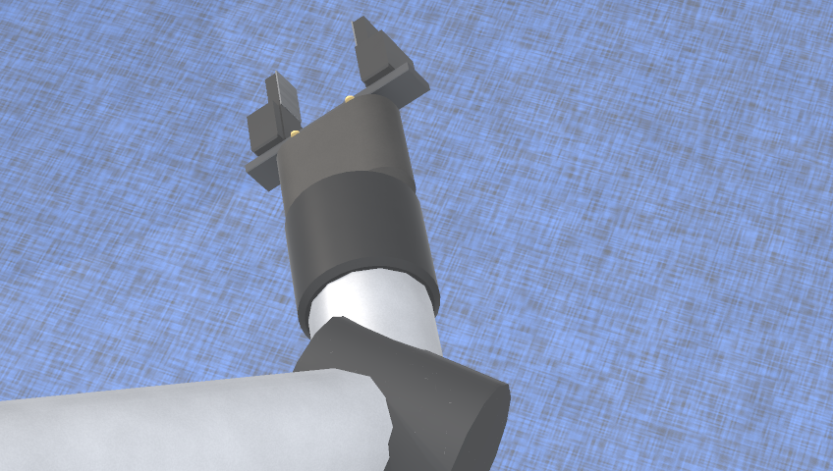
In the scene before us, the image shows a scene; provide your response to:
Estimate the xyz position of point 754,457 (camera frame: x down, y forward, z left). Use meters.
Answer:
(0.240, 2.312, -0.365)

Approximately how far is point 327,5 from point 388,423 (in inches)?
73.22

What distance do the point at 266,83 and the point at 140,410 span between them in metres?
0.328

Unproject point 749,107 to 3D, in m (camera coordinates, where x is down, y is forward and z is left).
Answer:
(-0.156, 2.613, -0.405)

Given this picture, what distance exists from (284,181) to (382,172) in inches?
2.42

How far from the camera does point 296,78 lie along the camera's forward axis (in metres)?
2.642

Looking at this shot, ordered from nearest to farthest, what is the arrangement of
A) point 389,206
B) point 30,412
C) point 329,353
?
point 30,412 < point 329,353 < point 389,206

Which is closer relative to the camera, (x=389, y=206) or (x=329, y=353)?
(x=329, y=353)

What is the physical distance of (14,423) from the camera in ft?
2.578

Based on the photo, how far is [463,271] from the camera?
246.4 cm

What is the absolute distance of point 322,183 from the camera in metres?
1.003

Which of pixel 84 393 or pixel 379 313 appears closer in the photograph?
pixel 84 393

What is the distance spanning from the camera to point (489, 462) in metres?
0.953

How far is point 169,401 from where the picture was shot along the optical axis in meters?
0.835

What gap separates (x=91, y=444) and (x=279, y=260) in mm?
1675

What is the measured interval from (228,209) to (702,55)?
2.054ft

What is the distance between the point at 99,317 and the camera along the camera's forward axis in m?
2.425

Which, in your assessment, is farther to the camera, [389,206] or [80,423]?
[389,206]

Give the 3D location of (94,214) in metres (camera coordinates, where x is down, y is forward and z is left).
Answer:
(-0.025, 2.514, 0.377)

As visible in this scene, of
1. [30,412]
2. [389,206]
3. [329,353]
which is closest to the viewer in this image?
[30,412]

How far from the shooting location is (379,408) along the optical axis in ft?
2.943

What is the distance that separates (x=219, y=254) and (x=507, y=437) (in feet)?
1.345

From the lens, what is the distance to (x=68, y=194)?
253.2 centimetres
